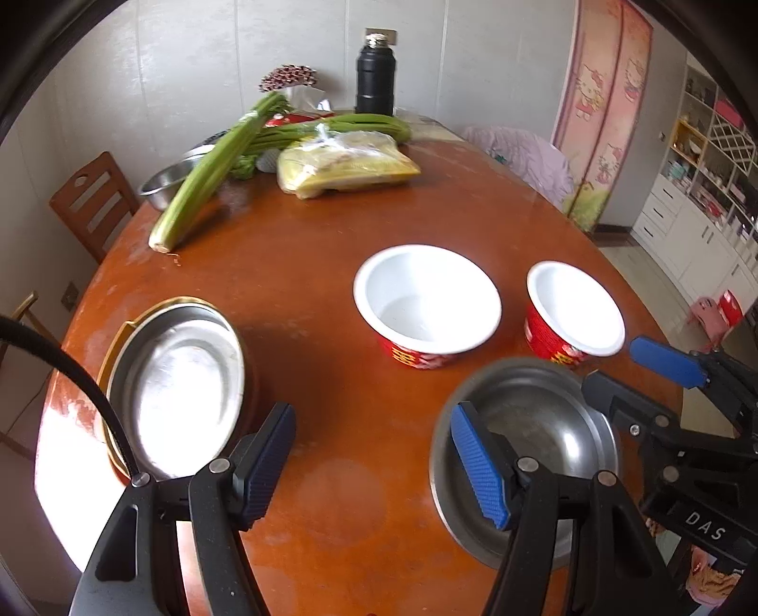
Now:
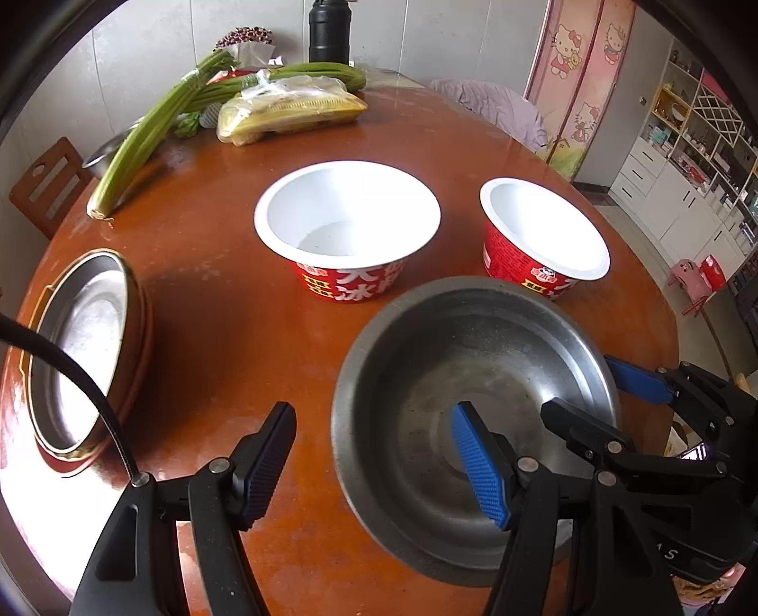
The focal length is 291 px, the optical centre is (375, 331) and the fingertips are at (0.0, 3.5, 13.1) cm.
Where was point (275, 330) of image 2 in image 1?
[365, 390]
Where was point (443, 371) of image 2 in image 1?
[494, 425]
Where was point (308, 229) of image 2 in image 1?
[387, 302]
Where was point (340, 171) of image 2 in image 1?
[417, 256]
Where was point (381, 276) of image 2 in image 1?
[454, 354]
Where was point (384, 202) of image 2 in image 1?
[451, 285]
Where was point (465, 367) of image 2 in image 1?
[510, 422]
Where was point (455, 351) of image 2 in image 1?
[504, 410]
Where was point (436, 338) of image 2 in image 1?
[493, 401]
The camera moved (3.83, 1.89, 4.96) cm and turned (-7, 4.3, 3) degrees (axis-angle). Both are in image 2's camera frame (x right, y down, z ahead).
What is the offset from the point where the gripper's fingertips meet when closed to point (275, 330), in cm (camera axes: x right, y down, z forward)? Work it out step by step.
Match in image 1: (365, 390)
Lens distortion: small
With the camera's turn undone = (365, 390) rotated by (7, -4.3, -3) degrees = (346, 355)
Disparity in x = 346 - 275 = 71 px
Pixels from centre = 346 - 375 = -29 px
Depth = (focal length * move right - pixels from centre * move ahead) / disparity = (291 * 3.83 - (-29) * 4.96) / 71 = (1114.53 - (-143.84)) / 71 = 1258.37 / 71 = 17.7 cm
Right of the camera: about -6.3 cm
Down from the camera: about -0.1 cm
From the fingertips = (right, down, depth) - fingertips = (-6.3, -0.1, 17.7) - (0.0, 3.5, 13.1) = (-6.3, -3.6, 4.6) cm
If I closed now, would that point be between the fingertips? no
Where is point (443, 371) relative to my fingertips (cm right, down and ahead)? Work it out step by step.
Match in image 1: (494, 425)
Lens distortion: too large to triangulate
Depth: about 15.6 cm
Right of the camera = (x - centre x) * depth / focal length = (443 - 375) * 15.6 / 291 = 3.6 cm
Down from the camera = (y - centre y) * depth / focal length = (371 - 331) * 15.6 / 291 = 2.1 cm
From the fingertips = (right, down, depth) - fingertips = (3.6, 2.1, 15.6) - (0.0, 3.5, 13.1) = (3.6, -1.4, 2.5) cm
If I closed now, would that point be between the fingertips? no
